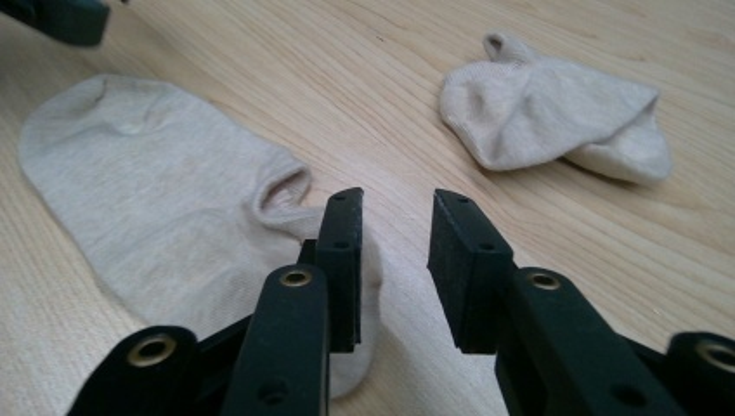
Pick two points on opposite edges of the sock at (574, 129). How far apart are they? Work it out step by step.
Physical size: about 10.9 cm
Edge pixels: (446, 83), (669, 164)
Apparent size = sqrt((669 - 446)^2 + (164 - 83)^2) = 237 px
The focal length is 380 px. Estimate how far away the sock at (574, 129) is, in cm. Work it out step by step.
Depth = focal length * physical size / apparent size = 380 * 10.9 / 237 = 17.5 cm
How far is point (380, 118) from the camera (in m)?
0.187
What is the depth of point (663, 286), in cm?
14.3
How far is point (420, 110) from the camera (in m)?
0.192
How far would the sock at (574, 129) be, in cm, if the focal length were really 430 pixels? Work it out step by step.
Depth = focal length * physical size / apparent size = 430 * 10.9 / 237 = 19.8 cm
